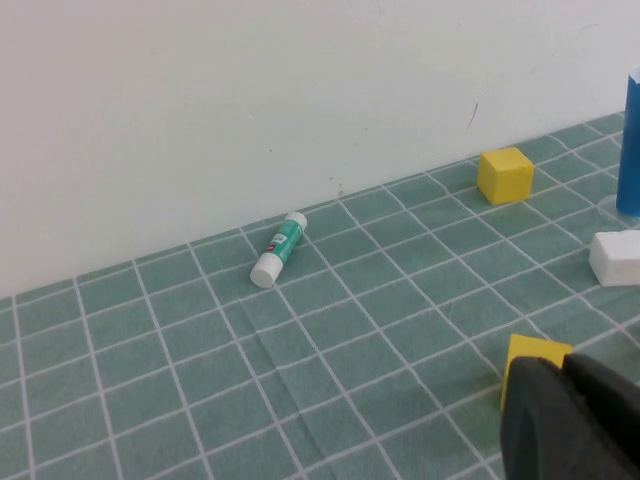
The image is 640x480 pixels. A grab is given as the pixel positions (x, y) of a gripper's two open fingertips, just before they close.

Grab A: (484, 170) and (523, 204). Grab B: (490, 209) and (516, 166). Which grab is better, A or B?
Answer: A

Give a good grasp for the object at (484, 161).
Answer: [[467, 193], [539, 181]]

